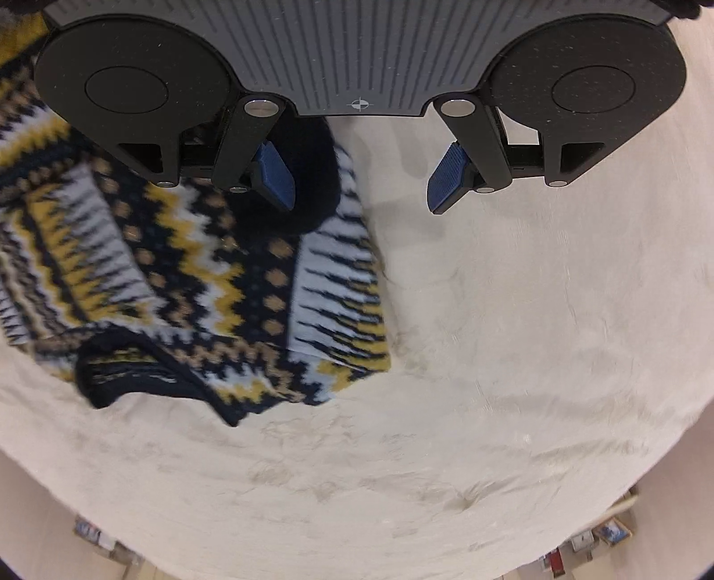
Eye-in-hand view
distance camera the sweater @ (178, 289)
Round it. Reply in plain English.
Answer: The camera is separated from the sweater @ (178, 289) by 20 centimetres.
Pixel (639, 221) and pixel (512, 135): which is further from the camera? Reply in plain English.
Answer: Of the pair pixel (639, 221) and pixel (512, 135), the one farther out is pixel (639, 221).
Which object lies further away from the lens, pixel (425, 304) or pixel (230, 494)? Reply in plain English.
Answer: Between pixel (230, 494) and pixel (425, 304), the one that lies farther from the camera is pixel (230, 494).
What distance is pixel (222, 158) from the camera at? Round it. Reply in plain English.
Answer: The z-distance from the camera to pixel (222, 158) is 8 centimetres.
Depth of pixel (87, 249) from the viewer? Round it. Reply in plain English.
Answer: Measured from the camera, pixel (87, 249) is 18 centimetres away.
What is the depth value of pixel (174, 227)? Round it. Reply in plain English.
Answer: Pixel (174, 227) is at a depth of 17 centimetres.
